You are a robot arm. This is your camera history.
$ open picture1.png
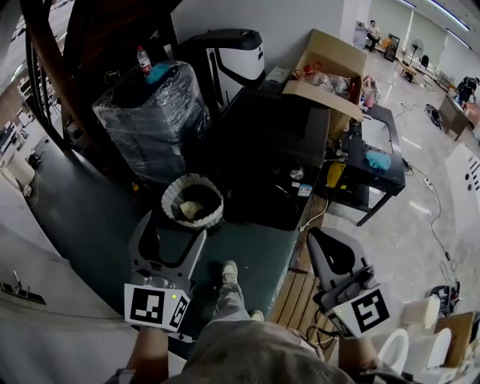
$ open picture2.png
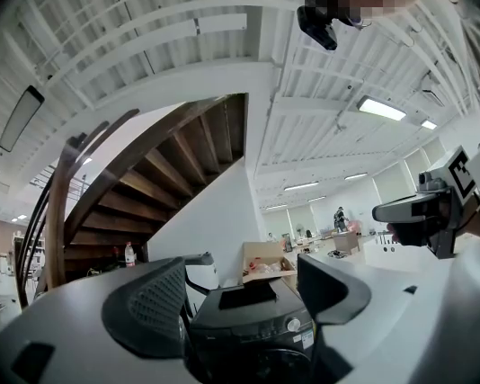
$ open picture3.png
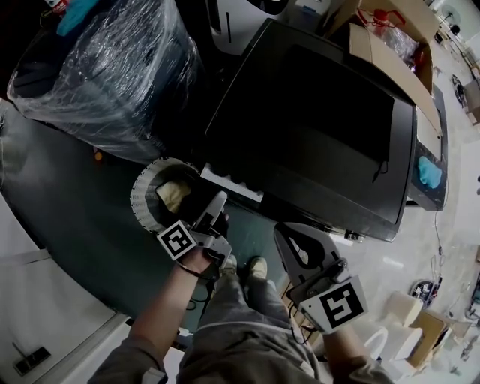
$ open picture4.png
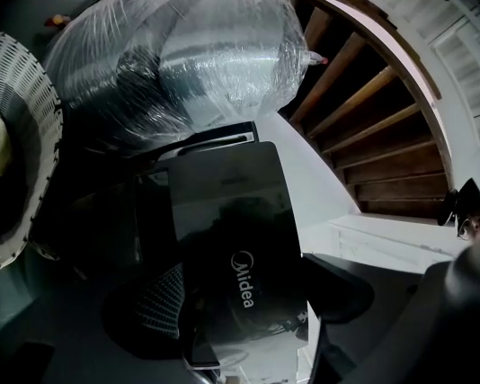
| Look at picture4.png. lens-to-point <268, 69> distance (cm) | 28 |
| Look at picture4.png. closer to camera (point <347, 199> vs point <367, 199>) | point <367, 199> |
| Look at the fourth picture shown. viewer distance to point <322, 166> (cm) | 148 |
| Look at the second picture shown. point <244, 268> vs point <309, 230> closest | point <244, 268> |
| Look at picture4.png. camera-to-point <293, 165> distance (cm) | 149 |
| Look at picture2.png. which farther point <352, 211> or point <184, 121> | point <352, 211> |
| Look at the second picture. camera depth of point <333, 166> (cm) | 316 |
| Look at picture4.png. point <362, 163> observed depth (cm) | 114 |
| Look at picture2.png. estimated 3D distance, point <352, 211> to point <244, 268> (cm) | 603 |
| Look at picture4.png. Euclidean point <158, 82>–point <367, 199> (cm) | 203 |
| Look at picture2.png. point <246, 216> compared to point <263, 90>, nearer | point <263, 90> |
